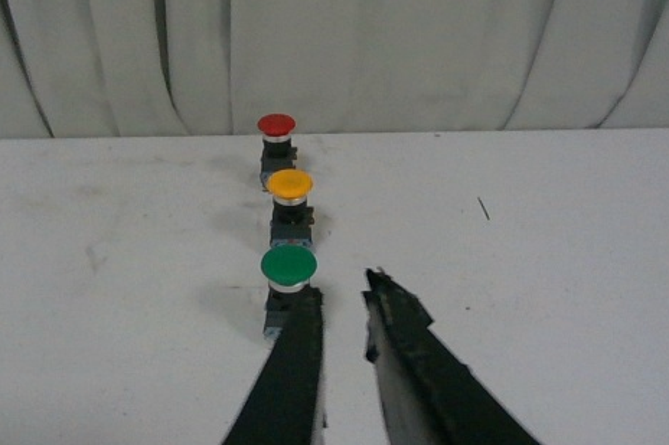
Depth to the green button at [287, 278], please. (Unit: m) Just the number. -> 0.386
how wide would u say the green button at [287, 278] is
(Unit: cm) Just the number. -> 3.8
